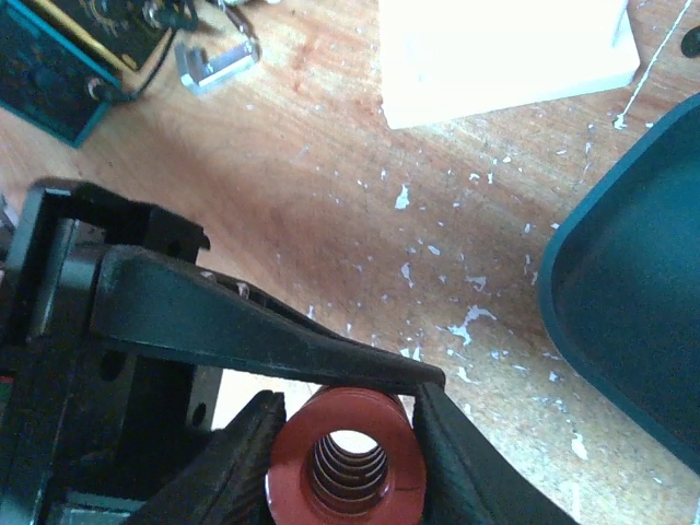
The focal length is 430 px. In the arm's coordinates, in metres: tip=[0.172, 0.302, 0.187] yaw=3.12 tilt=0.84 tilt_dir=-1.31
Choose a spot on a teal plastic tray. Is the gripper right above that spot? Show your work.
Teal plastic tray: pixel (640, 317)
Where the gripper would land: (350, 406)
Offset right in the picture ≈ 0.110 m
Offset up in the picture ≈ 0.045 m
Picture right, in the arm's axes = (cos(yaw), sin(yaw)) = (cos(3.12), sin(3.12)) = (-1.000, 0.022)
Picture up, in the arm's axes = (-sin(yaw), cos(yaw)) = (-0.022, -1.000)
Move = offset right * picture right + offset up * picture up = 0.110 * (-1.000, 0.022) + 0.045 * (-0.022, -1.000) = (-0.111, -0.043) m
Goal = tip + move = (0.172, 0.302) + (-0.111, -0.043) = (0.061, 0.259) m
Length of the move = sqrt((-0.111)^2 + (-0.043)^2) = 0.119 m
Lined up (within 0.02 m)? 0.119 >= 0.02, so no
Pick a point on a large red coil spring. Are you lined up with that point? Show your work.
Large red coil spring: pixel (345, 470)
Where the gripper would land: (350, 406)
Offset right in the picture ≈ -0.001 m
Offset up in the picture ≈ -0.013 m
Picture right, in the arm's axes = (cos(yaw), sin(yaw)) = (cos(3.12), sin(3.12)) = (-1.000, 0.022)
Picture up, in the arm's axes = (-sin(yaw), cos(yaw)) = (-0.022, -1.000)
Move = offset right * picture right + offset up * picture up = -0.001 * (-1.000, 0.022) + (-0.013) * (-0.022, -1.000) = (0.001, 0.013) m
Goal = tip + move = (0.172, 0.302) + (0.001, 0.013) = (0.173, 0.315) m
Length of the move = sqrt(0.001^2 + 0.013^2) = 0.013 m
Lined up (within 0.02 m)? 0.013 < 0.02, so yes
